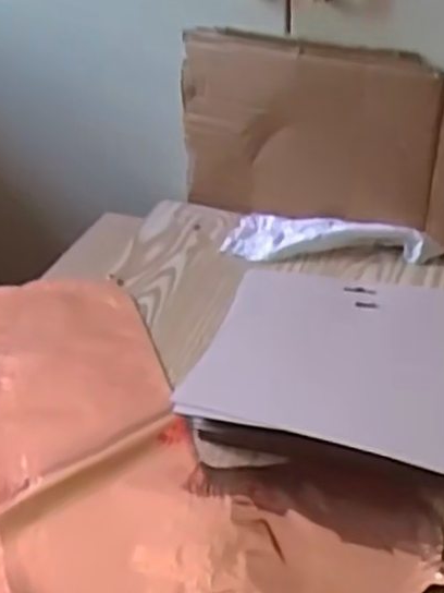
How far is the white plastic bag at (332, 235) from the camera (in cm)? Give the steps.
Edges: (220, 245), (443, 249)
Real size ≈ 21.0 cm
Size in pixels = √((443 - 220)² + (249 - 245)²) = 223 px
Focal length ≈ 830 px
Depth = focal length · real size / size in pixels = 830 · 21.0 / 223 = 78.2 cm
